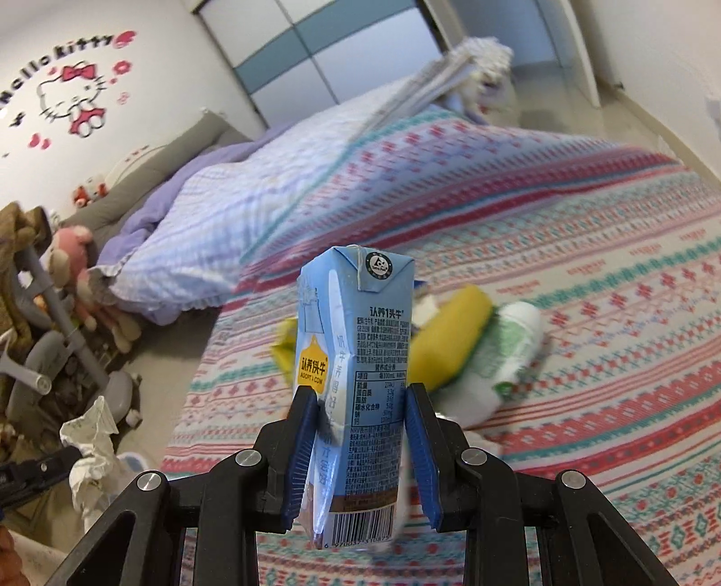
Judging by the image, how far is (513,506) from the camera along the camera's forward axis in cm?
5.1

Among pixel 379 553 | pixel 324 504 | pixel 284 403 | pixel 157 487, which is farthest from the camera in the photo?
pixel 284 403

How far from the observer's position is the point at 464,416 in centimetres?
16.3

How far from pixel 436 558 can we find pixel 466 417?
9.2cm

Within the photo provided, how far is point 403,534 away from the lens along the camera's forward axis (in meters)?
0.147

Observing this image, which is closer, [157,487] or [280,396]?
[157,487]

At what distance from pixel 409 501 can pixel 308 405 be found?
0.118m

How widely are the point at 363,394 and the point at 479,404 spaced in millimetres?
96

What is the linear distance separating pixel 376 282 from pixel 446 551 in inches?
6.36

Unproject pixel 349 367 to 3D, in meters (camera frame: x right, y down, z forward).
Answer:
(-0.005, 0.023, 0.102)

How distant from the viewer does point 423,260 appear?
1.036ft

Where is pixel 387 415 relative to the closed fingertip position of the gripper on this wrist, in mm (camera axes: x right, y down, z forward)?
(8, 5, -23)

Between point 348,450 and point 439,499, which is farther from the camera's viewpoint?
point 348,450

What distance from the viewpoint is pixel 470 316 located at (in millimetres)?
196

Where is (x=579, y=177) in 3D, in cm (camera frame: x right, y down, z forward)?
(25.0, -14.2, 26.8)

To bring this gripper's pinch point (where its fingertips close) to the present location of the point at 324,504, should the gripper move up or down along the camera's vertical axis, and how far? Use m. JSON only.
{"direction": "down", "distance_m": 0.038}

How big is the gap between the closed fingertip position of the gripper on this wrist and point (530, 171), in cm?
30.0

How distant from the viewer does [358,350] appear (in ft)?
0.341

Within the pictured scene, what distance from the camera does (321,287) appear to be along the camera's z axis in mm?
116

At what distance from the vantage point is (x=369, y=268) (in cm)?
11.0

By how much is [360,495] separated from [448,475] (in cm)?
4.7

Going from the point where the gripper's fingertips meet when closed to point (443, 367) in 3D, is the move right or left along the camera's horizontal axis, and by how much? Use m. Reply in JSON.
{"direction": "right", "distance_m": 0.046}

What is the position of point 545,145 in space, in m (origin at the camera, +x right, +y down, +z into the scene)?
(0.206, -0.174, 0.267)

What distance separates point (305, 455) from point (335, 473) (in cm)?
1.7

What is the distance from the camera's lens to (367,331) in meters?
0.106

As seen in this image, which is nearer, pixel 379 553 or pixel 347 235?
pixel 379 553

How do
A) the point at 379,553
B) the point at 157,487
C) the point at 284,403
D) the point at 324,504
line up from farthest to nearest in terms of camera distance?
the point at 284,403
the point at 379,553
the point at 324,504
the point at 157,487
